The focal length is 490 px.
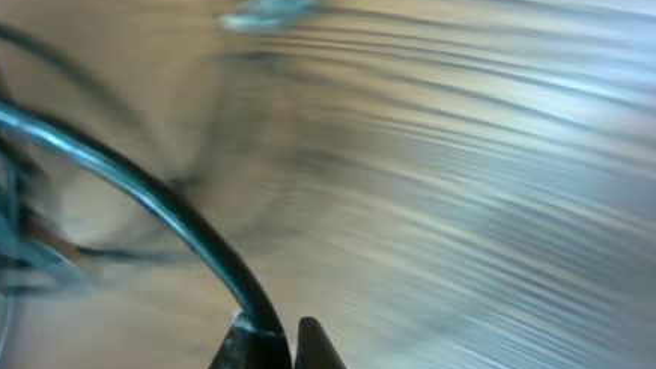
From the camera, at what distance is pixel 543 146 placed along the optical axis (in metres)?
0.170

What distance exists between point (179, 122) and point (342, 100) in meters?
0.098

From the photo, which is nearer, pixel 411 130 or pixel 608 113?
pixel 608 113

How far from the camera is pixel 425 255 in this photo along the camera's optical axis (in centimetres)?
19.5

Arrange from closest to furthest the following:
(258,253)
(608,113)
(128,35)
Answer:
1. (608,113)
2. (258,253)
3. (128,35)

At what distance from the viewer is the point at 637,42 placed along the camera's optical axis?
0.153 m

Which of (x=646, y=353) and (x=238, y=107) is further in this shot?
(x=238, y=107)

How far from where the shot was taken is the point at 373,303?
0.209m

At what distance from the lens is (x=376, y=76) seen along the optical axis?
19.6cm

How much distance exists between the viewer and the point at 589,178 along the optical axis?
164mm

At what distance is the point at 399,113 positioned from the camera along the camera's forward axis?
19.3cm

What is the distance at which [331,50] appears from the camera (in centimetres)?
20.5

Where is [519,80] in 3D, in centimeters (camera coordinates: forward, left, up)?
(17.1, -6.5, 3.6)

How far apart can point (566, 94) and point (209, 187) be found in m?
0.166

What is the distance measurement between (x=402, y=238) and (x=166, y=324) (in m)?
0.157

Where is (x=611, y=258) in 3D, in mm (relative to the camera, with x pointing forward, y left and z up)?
(164, -91, -23)

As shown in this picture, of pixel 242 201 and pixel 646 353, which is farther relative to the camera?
pixel 242 201

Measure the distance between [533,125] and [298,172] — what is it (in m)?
0.098

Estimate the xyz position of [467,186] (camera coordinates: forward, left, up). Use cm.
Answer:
(18.4, -5.1, 0.0)

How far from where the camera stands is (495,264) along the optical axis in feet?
0.598

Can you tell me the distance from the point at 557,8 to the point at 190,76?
0.555ft

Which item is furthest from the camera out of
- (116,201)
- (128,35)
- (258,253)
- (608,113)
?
(116,201)

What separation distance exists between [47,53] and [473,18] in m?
0.276
